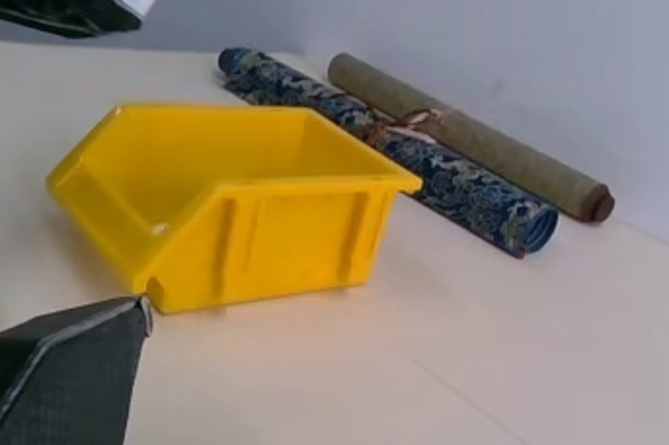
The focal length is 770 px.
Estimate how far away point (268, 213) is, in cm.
43.4
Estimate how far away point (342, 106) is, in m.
0.743
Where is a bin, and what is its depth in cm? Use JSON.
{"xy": [211, 205], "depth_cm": 40.6}
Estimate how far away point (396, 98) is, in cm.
89.2
